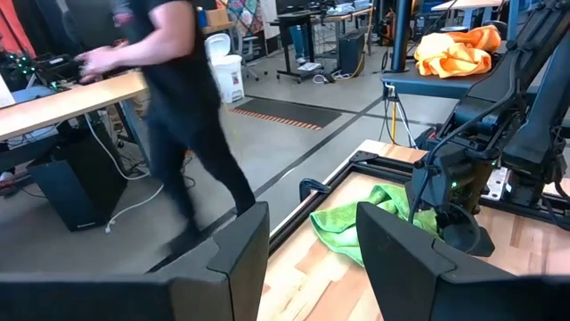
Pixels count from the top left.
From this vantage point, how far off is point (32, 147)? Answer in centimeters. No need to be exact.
201
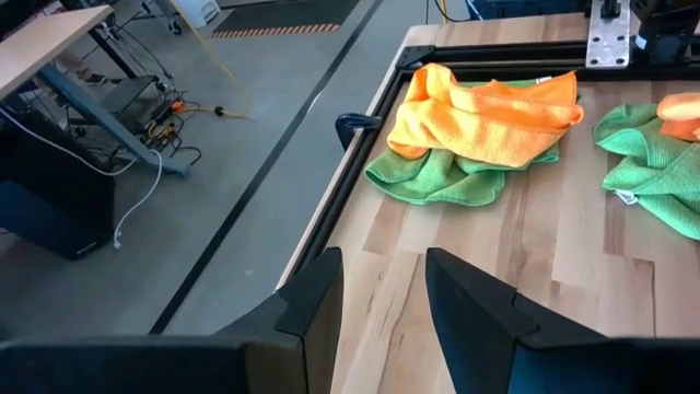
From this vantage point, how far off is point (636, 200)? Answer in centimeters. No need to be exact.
38
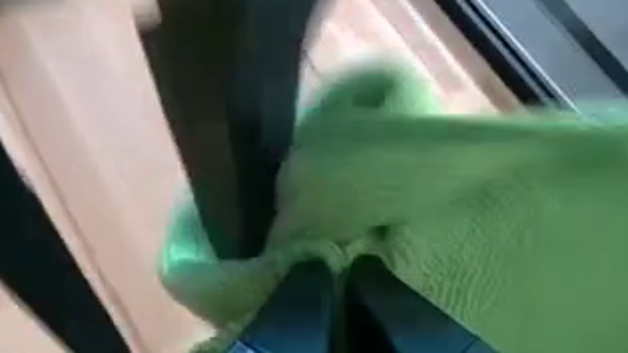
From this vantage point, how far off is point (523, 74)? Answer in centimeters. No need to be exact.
53
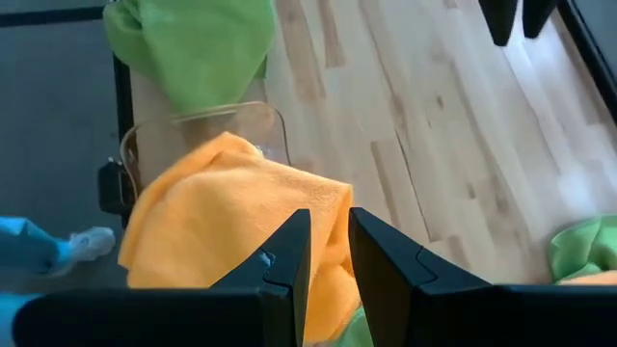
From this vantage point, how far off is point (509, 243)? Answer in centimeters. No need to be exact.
43
